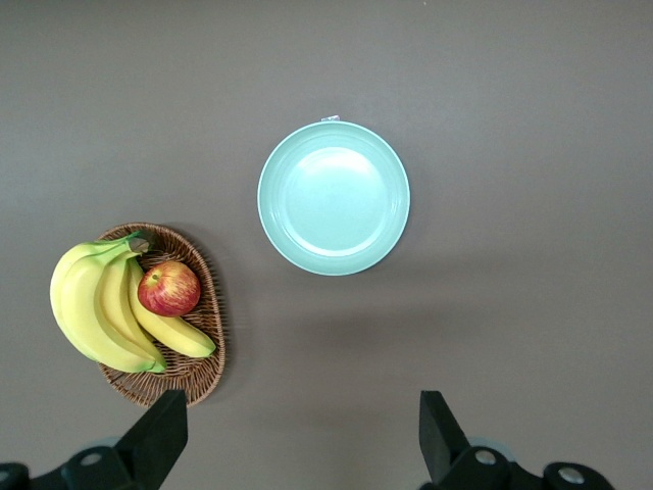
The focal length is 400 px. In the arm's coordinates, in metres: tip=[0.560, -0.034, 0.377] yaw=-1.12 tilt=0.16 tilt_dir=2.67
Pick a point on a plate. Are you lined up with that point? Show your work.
Plate: at (334, 191)
Going straight down, the gripper lands at: (358, 243)
Offset right in the picture ≈ -0.032 m
Offset up in the picture ≈ 0.070 m
Picture right, in the arm's axes = (cos(yaw), sin(yaw)) = (cos(-1.12), sin(-1.12)) = (0.436, -0.900)
Picture up, in the arm's axes = (-sin(yaw), cos(yaw)) = (0.900, 0.436)
Move = offset right × picture right + offset up × picture up = -0.032 × (0.436, -0.900) + 0.070 × (0.900, 0.436) = (0.049, 0.059) m
Target = tip + move = (0.560, -0.034) + (0.049, 0.059) = (0.609, 0.025) m
Distance to move = √(0.049² + 0.059²) = 0.077 m
Lined up (within 0.02 m)? 0.077 ≥ 0.02, so no
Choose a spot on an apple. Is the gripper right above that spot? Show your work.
Apple: at (168, 288)
Going straight down, the gripper lands at: (358, 243)
Offset right in the picture ≈ -0.239 m
Offset up in the picture ≈ -0.046 m
Picture right, in the arm's axes = (cos(yaw), sin(yaw)) = (cos(-1.12), sin(-1.12)) = (0.436, -0.900)
Picture up, in the arm's axes = (-sin(yaw), cos(yaw)) = (0.900, 0.436)
Move = offset right × picture right + offset up × picture up = -0.239 × (0.436, -0.900) + (-0.046) × (0.900, 0.436) = (-0.146, 0.195) m
Target = tip + move = (0.560, -0.034) + (-0.146, 0.195) = (0.414, 0.161) m
Distance to move = √((-0.146)² + 0.195²) = 0.244 m
Lined up (within 0.02 m)? 0.244 ≥ 0.02, so no
